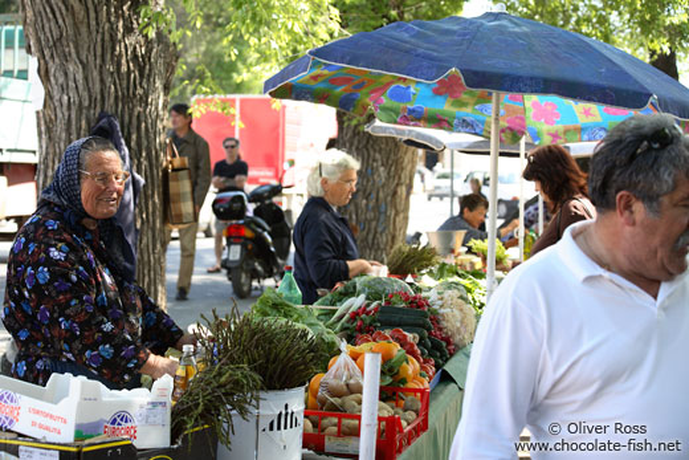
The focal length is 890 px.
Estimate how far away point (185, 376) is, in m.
3.20
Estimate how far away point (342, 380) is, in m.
3.35
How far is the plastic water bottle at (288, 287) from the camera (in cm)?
531.2
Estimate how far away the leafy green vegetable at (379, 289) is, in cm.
532.4
